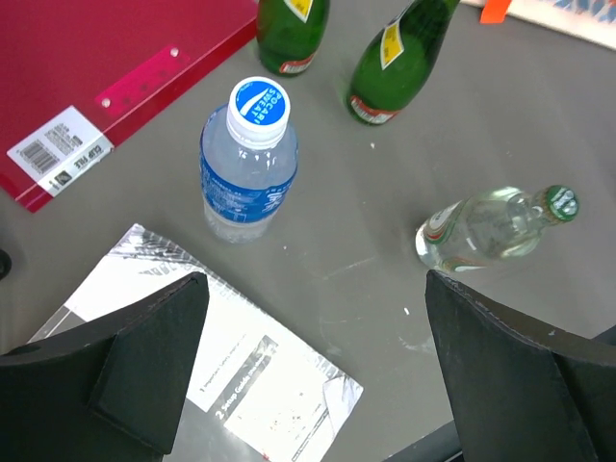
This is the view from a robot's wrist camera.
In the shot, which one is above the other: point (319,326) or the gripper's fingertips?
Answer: the gripper's fingertips
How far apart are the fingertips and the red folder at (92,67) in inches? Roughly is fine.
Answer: 14
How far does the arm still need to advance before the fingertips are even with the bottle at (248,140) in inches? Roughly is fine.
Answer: 3
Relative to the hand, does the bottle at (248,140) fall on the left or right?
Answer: left
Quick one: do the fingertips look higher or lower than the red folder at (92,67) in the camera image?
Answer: lower
